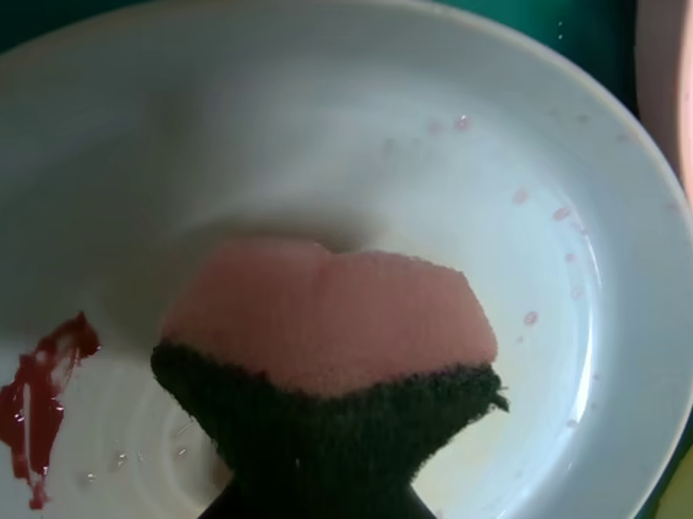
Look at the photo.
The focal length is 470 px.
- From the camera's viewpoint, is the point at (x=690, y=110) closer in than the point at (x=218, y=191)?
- no
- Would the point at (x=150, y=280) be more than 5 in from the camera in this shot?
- no
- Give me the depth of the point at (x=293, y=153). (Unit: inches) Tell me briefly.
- From the lens, the point at (x=293, y=153) is about 3.3 in away.
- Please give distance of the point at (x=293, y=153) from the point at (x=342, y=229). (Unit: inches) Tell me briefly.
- The distance of the point at (x=293, y=153) from the point at (x=342, y=229) is about 0.7 in.
